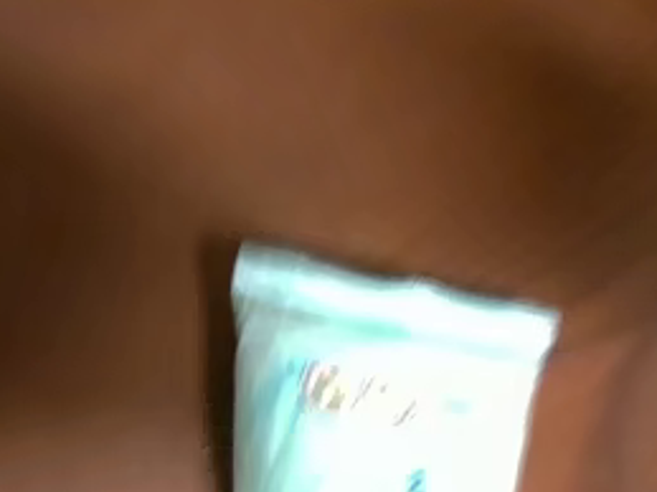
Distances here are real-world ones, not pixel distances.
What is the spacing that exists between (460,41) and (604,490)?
13.3 centimetres

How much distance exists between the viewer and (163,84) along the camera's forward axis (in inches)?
8.08

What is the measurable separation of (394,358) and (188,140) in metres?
0.074

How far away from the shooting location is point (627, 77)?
26.4 centimetres

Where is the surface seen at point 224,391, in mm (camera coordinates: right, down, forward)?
(-25, 35, 193)

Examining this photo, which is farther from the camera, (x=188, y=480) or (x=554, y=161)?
(x=554, y=161)

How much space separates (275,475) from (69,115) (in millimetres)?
96

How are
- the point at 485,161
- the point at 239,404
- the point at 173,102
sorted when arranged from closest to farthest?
the point at 239,404
the point at 173,102
the point at 485,161

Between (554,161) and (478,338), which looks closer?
(478,338)

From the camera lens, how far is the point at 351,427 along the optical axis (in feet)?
0.574

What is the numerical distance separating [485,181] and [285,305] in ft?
0.258

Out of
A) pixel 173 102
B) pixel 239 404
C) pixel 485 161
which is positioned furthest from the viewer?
pixel 485 161

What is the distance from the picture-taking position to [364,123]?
0.737ft

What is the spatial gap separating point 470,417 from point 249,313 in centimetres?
5.5

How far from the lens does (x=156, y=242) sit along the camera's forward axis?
0.195m

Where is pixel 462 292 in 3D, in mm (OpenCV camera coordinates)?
(36, 13, 224)

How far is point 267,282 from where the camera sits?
0.190m

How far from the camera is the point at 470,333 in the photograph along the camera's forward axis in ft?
0.643

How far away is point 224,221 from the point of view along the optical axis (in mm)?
203

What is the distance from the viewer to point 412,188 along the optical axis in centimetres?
22.5

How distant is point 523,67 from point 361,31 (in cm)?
5.2

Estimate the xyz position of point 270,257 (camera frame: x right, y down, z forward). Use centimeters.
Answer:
(-1.5, 0.3, 20.3)
